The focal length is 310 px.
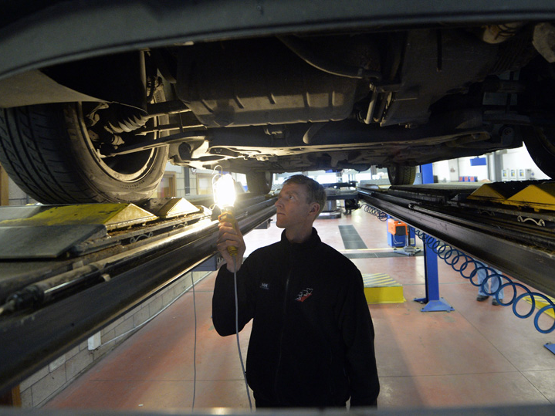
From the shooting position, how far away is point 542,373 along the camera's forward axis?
9.22 feet

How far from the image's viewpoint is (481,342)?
3338 millimetres

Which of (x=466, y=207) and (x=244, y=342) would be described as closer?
(x=466, y=207)

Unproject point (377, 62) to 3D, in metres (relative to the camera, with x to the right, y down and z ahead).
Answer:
(0.36, -0.52, 1.10)

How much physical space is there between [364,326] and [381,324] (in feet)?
9.30

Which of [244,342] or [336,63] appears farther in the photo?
[244,342]

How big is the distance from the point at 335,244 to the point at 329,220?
4.35m

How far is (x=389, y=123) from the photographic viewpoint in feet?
5.05

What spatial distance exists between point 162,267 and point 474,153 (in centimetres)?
256

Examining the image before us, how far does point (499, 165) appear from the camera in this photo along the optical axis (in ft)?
37.0

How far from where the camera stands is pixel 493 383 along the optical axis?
107 inches

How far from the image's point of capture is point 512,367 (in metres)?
2.89

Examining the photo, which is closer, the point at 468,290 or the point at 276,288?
the point at 276,288

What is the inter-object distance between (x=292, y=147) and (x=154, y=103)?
853mm

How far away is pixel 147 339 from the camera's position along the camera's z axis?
3918 mm

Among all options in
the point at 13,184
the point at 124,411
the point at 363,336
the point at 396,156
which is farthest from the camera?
the point at 13,184

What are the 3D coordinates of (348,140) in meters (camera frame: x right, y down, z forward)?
(0.45, -0.43, 1.96)

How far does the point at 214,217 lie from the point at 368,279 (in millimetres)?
3440

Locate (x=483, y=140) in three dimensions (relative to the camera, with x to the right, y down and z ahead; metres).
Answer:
(1.39, -0.45, 2.07)

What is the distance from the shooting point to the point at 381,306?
4.32 meters

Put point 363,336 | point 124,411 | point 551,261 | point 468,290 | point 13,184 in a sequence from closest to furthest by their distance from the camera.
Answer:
point 124,411 < point 551,261 < point 363,336 < point 13,184 < point 468,290

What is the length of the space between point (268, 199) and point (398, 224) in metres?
3.33

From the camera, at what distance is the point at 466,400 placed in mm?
2558
